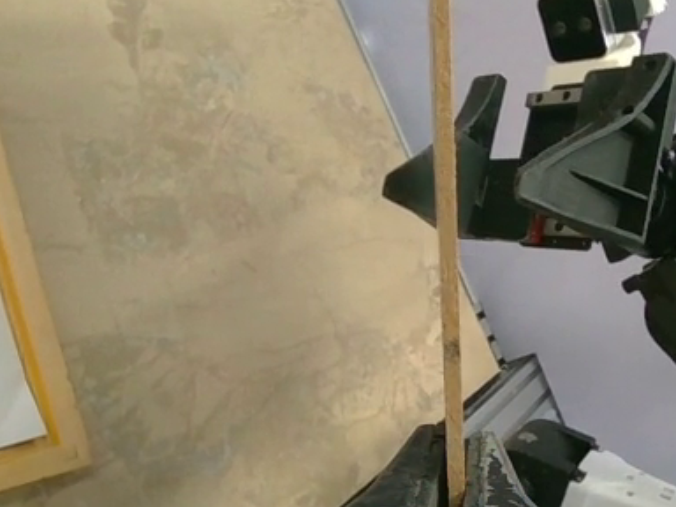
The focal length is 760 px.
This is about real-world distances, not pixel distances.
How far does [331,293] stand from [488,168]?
9.33 inches

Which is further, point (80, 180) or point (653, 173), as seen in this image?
point (80, 180)

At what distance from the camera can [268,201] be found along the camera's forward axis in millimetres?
631

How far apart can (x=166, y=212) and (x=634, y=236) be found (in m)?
0.322

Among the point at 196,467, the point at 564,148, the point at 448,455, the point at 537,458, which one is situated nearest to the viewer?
the point at 448,455

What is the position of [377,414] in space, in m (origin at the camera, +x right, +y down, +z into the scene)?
(0.034, 0.134, 0.630)

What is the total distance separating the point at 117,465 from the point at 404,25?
1.950ft

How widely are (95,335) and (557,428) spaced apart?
340mm

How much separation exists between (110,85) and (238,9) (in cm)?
18.2

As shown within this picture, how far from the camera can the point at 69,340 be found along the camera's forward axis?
46.4cm

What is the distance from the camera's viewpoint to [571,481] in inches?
20.21

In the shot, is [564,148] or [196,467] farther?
[196,467]

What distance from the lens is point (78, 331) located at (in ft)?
1.542

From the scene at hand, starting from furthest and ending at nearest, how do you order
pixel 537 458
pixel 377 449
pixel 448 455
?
pixel 377 449 > pixel 537 458 > pixel 448 455

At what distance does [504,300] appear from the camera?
34.07 inches

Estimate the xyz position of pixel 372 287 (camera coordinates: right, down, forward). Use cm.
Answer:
(3.3, 3.1, 68.8)

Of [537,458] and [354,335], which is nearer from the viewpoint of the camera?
[537,458]

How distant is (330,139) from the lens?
72.7 centimetres

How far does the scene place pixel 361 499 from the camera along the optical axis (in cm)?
10.3

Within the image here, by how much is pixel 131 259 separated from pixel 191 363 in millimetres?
75

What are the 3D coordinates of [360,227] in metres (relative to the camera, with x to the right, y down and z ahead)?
(0.023, -0.023, 0.710)

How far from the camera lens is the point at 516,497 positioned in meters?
0.099

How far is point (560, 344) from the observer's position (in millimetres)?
840
